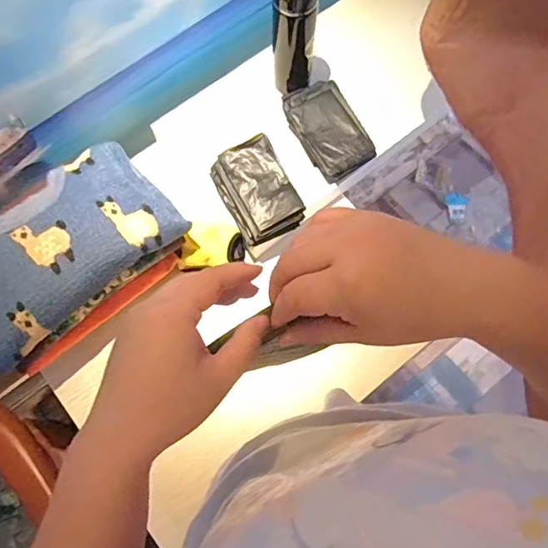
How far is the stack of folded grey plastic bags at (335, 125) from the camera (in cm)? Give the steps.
Edge pixels: (300, 90), (352, 173)
Physical size: about 17.5 cm
Apparent size = sqrt((352 - 300)^2 + (173 - 90)^2) = 98 px
Focal length: about 490 px
Distance = focal length * physical size / apparent size = 490 * 17.5 / 98 = 87.5 cm
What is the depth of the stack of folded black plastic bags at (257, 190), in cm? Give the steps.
Edge pixels: (232, 146), (281, 235)
Physical size: about 17.0 cm
Apparent size = sqrt((281 - 232)^2 + (235 - 146)^2) = 102 px
Distance = focal length * physical size / apparent size = 490 * 17.0 / 102 = 81.7 cm
